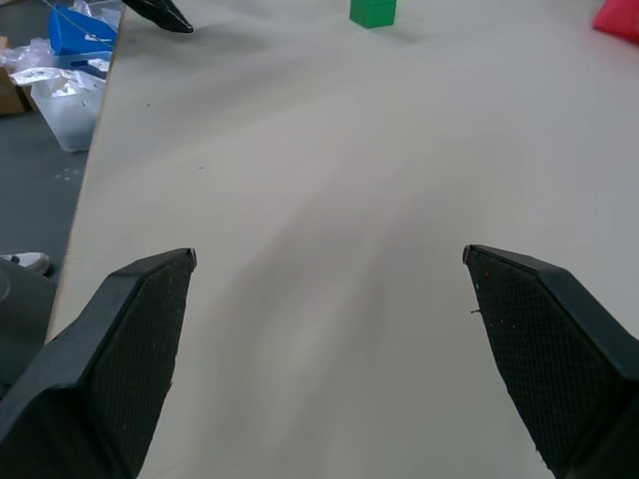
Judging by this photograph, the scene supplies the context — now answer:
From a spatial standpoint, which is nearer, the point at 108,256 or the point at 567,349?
the point at 567,349

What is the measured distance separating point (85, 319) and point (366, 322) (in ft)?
0.325

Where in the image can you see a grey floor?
(40, 200)

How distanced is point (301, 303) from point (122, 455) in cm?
9.1

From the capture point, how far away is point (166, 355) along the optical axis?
0.080 m

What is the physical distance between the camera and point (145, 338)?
0.070 m

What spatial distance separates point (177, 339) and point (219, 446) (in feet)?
0.128

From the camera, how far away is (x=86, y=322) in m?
0.063

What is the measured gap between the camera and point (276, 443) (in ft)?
0.365

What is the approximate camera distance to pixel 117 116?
245mm

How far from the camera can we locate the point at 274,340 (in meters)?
0.136

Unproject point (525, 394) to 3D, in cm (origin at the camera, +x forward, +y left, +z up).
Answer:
(7.4, -4.1, -3.0)

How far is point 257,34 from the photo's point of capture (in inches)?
13.71

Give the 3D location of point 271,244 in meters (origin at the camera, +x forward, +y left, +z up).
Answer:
(0.169, 0.017, -0.003)

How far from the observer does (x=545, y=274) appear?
0.074 m

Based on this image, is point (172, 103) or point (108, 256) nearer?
point (108, 256)

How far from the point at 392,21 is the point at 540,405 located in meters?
0.385

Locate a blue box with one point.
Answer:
(80, 28)

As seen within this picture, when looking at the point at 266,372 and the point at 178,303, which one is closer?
the point at 178,303
